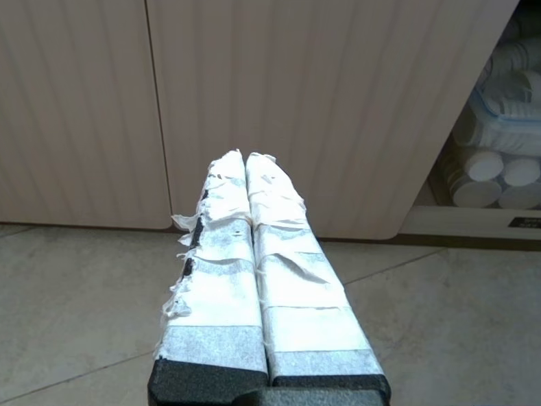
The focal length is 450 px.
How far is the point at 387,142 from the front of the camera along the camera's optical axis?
0.702 metres

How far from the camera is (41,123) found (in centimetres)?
64.1

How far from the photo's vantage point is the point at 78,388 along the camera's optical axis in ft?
2.290

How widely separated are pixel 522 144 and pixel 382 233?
10.59 inches

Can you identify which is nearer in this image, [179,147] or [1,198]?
[179,147]

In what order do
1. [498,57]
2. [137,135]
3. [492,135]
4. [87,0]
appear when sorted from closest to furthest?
[87,0], [137,135], [492,135], [498,57]

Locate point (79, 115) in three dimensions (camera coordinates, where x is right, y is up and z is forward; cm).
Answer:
(-28.6, 13.1, 63.5)

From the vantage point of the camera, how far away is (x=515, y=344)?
841 mm

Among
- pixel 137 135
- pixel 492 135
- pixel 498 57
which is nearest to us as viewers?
pixel 137 135

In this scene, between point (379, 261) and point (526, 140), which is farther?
point (379, 261)

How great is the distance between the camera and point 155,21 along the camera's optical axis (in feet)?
1.731

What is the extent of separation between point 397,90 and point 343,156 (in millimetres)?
134

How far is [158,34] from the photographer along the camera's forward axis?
1.779ft

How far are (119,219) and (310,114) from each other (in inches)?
16.63

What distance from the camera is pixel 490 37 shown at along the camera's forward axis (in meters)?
0.574

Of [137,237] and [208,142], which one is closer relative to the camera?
[208,142]

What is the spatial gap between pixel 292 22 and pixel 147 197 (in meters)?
0.403

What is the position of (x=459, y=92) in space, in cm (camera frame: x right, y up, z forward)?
(24.9, 14.8, 63.5)

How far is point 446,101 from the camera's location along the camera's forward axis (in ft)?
2.114

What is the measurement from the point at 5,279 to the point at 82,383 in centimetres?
27.3

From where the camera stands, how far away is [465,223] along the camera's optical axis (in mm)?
903

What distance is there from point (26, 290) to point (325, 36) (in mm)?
690

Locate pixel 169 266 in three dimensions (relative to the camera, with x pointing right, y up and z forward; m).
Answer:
(-0.201, -0.125, 0.865)
